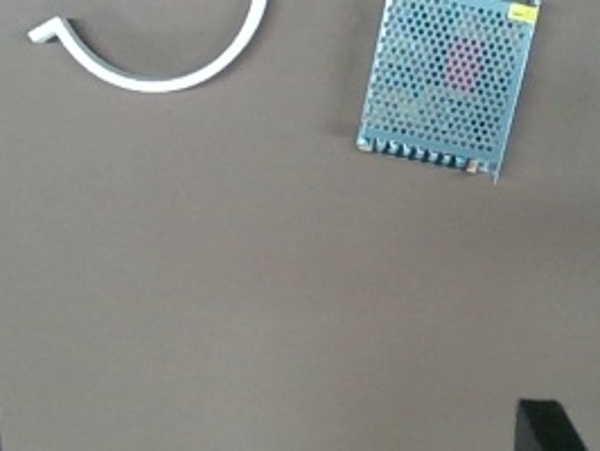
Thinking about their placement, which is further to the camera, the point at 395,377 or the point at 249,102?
the point at 395,377

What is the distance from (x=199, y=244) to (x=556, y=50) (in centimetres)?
29.9

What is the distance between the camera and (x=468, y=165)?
614mm

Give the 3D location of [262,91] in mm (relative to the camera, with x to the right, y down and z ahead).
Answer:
(-27, -99, 633)

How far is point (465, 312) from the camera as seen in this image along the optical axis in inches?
26.44

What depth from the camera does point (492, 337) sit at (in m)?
0.675

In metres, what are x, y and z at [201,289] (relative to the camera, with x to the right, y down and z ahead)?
(-0.075, 0.048, 0.682)

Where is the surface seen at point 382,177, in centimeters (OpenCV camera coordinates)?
(6.1, -3.7, 64.6)

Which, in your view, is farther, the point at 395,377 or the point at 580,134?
the point at 395,377

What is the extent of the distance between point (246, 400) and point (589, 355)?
0.265 m

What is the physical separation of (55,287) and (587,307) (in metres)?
0.406

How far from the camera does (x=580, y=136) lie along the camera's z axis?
62.6 cm

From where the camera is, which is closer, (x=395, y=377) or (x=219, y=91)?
(x=219, y=91)

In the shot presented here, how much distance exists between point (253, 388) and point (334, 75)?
25.4 cm

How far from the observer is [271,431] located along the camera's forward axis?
712 mm

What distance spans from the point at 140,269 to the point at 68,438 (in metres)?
0.157

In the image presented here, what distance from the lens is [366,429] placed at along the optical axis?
70.6 cm

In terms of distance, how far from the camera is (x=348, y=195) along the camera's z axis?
0.651 m

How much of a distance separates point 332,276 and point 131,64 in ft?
0.715

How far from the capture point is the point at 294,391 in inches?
27.58

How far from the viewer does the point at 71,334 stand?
2.299 feet
